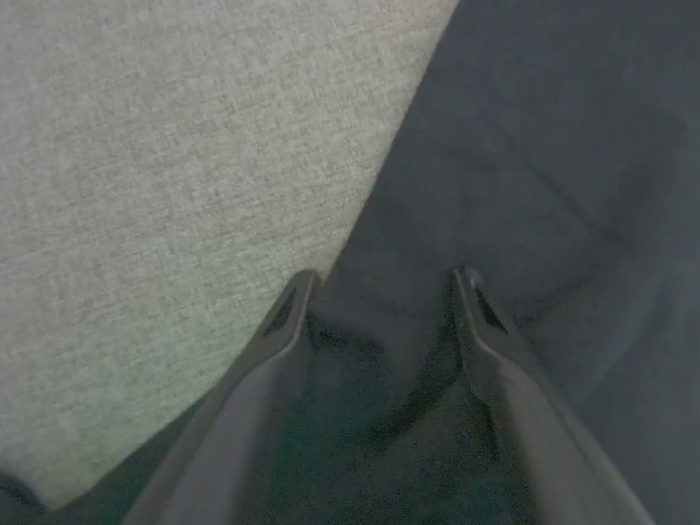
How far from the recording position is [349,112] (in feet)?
0.322

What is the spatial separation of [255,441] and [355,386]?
0.029 metres

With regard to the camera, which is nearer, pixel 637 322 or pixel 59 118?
pixel 637 322

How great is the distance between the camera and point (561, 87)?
9.5cm

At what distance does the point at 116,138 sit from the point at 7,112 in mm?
37

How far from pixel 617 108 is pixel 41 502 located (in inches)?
6.83

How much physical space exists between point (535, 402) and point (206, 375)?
7.2cm

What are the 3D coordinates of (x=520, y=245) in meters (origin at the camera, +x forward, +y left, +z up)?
(0.093, -0.041, 0.004)

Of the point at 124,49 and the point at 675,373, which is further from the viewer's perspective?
the point at 124,49

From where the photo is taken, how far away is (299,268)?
0.095 metres

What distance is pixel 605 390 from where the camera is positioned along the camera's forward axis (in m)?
0.087

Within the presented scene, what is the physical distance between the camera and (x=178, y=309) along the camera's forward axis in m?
0.099

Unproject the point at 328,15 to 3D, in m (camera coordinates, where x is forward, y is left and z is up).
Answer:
(0.102, 0.006, 0.065)

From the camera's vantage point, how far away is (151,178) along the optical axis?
0.338 ft

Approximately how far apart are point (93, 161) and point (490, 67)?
0.106 metres

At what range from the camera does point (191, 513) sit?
57mm

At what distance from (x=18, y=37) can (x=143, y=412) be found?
0.373 feet

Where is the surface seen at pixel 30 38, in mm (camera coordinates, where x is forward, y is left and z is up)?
(114, 93, 65)

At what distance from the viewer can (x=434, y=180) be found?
95 millimetres

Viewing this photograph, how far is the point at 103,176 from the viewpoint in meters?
0.105
